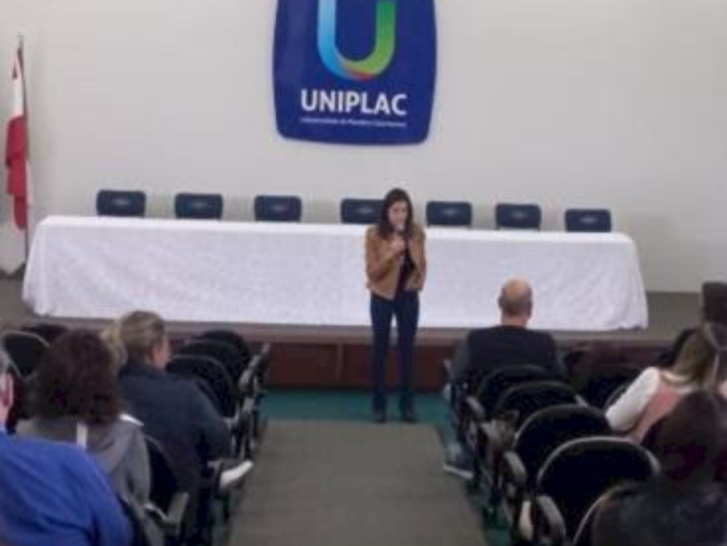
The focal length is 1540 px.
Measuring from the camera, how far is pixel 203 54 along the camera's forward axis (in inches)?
510

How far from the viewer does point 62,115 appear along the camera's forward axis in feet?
42.6

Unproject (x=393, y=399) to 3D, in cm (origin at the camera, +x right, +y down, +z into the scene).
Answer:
(20, 82, 1004)

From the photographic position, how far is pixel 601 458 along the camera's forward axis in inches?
189

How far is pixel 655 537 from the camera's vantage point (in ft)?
11.4

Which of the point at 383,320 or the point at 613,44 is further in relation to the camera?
the point at 613,44

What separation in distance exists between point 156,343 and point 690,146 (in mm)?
8505

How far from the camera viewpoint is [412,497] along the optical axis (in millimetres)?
7104

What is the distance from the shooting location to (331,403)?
32.4 feet

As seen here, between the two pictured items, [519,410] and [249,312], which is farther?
[249,312]

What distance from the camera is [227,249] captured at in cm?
1102

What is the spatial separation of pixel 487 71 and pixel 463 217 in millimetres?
1263

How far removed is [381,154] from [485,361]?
20.3 ft

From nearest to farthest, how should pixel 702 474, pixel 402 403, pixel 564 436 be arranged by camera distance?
pixel 702 474 → pixel 564 436 → pixel 402 403

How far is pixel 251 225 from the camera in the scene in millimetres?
11290

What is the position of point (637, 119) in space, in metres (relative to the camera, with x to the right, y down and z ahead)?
(2.35, -1.32, 13.14)

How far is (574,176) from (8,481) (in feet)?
33.5

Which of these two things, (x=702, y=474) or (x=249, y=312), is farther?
(x=249, y=312)

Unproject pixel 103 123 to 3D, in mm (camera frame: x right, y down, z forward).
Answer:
(-2136, -1231, 12989)

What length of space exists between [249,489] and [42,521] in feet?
12.4

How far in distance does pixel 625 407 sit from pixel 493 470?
3.09ft

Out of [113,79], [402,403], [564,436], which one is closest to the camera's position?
[564,436]

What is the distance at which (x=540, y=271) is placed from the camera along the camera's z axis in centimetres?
1116
